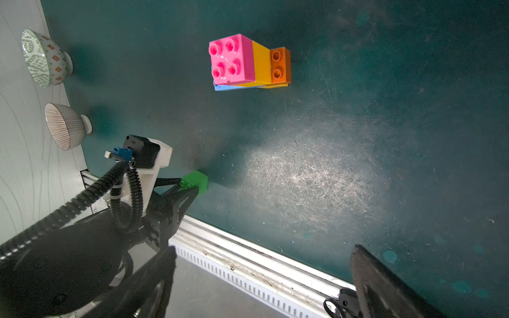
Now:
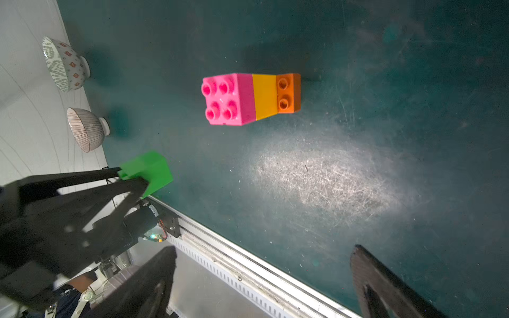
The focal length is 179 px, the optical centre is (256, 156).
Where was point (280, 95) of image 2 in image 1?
[274, 66]
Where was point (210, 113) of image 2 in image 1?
[216, 72]
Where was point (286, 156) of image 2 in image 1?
[278, 134]
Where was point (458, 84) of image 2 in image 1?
[415, 57]
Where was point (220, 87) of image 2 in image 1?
[226, 46]
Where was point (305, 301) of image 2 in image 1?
[298, 279]
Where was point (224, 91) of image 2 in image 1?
[230, 49]
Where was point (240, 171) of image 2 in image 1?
[232, 155]
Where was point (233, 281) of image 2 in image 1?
[225, 273]
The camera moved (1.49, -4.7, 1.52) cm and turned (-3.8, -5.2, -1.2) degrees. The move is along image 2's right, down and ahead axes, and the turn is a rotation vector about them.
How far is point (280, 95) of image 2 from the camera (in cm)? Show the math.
Match in image 1: (274, 66)
Lens distortion: small, but non-square pixels can throw off triangulation
Depth by eye ≈ 16.6 cm
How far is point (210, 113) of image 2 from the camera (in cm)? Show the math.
Match in image 1: (216, 72)
Lens distortion: small, but non-square pixels can throw off triangulation
Depth by eye ≈ 13.6 cm
